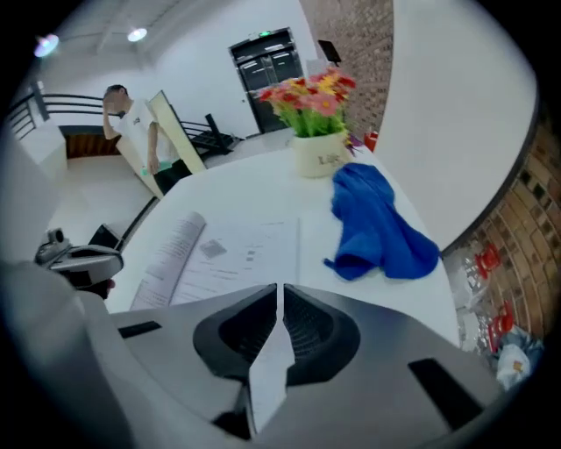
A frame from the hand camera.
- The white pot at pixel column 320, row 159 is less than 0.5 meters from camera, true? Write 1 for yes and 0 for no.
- 1
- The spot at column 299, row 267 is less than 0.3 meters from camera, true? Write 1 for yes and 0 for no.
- 1
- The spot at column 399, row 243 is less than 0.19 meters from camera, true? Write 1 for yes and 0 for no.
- 1
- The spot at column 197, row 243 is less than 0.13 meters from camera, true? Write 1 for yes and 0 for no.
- 0
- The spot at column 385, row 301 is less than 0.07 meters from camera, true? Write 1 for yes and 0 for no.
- 0
